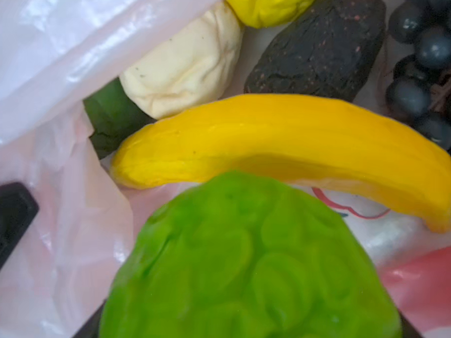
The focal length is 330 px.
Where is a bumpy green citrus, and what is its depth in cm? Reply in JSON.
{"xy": [251, 312], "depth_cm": 6.6}
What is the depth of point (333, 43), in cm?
14.7
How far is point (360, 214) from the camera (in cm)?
17.9
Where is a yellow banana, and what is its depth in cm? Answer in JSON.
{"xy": [293, 138], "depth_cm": 11.7}
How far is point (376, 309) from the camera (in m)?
0.072
